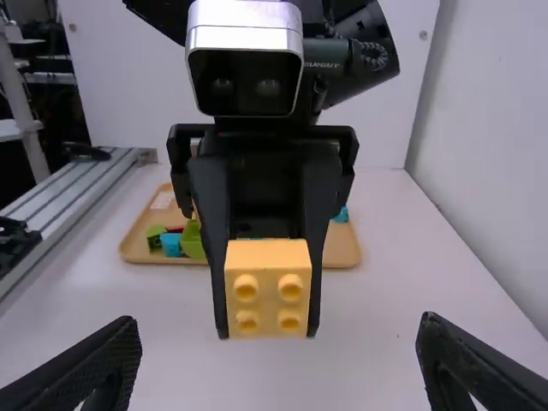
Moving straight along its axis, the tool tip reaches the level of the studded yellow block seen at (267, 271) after 0.026 m.
